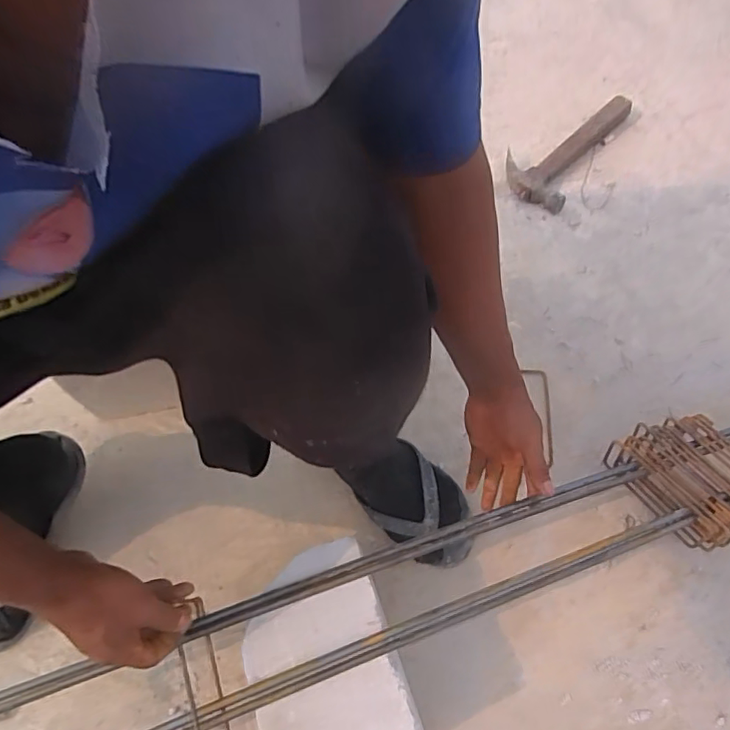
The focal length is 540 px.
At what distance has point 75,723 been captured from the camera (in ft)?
2.022

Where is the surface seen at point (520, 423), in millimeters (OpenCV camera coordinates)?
(160, 64, 532)

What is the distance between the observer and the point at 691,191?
941 millimetres

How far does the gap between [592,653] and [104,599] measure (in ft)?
1.682

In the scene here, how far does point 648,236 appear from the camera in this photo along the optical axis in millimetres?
909

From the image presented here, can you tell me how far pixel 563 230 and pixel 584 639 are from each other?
0.653 m

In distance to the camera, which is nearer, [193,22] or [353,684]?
[193,22]

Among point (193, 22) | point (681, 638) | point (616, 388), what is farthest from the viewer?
point (616, 388)

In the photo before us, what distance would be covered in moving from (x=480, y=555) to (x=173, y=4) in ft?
1.921

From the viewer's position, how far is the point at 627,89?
1.105 meters

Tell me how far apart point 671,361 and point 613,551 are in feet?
1.295

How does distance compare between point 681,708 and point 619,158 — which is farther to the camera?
point 619,158

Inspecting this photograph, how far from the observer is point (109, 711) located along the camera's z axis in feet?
2.028

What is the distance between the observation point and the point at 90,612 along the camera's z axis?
430mm

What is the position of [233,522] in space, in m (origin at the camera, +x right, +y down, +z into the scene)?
(-0.165, 0.213, 0.715)

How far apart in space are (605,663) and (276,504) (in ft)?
1.497

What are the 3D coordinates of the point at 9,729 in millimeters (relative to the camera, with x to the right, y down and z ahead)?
(-398, 418, 614)

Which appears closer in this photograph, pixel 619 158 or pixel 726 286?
pixel 726 286

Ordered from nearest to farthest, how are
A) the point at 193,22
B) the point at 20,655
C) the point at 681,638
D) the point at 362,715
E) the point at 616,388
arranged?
the point at 193,22 < the point at 362,715 < the point at 681,638 < the point at 20,655 < the point at 616,388

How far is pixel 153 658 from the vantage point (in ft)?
1.590

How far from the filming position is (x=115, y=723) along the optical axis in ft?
1.987

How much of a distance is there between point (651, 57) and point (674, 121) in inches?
7.71

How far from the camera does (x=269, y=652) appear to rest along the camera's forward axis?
52.7 cm
